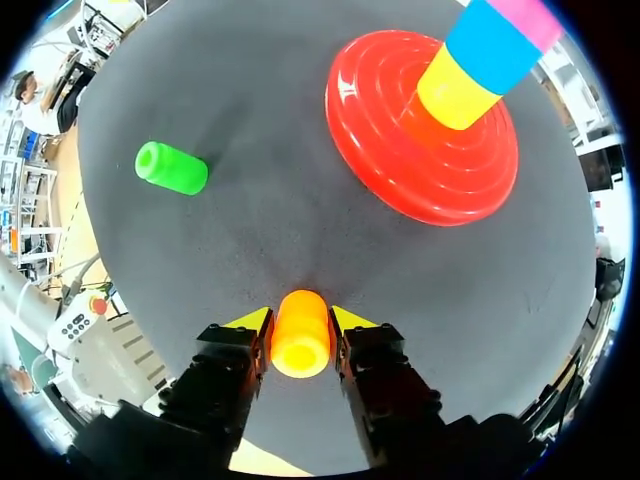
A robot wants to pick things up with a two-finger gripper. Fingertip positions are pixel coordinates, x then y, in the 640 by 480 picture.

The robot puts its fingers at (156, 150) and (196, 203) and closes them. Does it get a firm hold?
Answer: Yes

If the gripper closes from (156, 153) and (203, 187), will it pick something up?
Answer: Yes

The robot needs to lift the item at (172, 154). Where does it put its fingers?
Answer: [[165, 203], [191, 138]]

